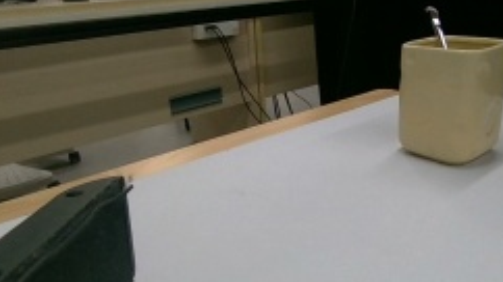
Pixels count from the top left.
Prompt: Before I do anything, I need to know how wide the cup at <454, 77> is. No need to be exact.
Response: It measures about 0.09 meters.

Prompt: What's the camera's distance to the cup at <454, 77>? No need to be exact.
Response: Around 0.40 meters.

